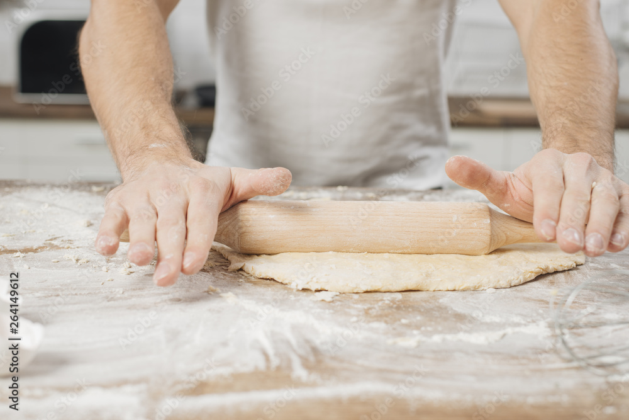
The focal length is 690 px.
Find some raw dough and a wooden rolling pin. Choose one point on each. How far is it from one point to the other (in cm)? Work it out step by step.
Raw dough: at (405, 268), depth ~ 60.4 cm
Wooden rolling pin: at (369, 229), depth ~ 63.3 cm
Offset across the image ~ 4.4 cm
Depth offset = 63.3 - 60.4 = 2.9 cm
Total distance = sqrt(offset across the image**2 + depth offset**2) = sqrt(4.4**2 + 2.9**2) = 5.3 cm
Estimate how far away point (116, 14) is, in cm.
79.0
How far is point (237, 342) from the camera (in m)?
0.490
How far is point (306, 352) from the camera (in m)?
0.480
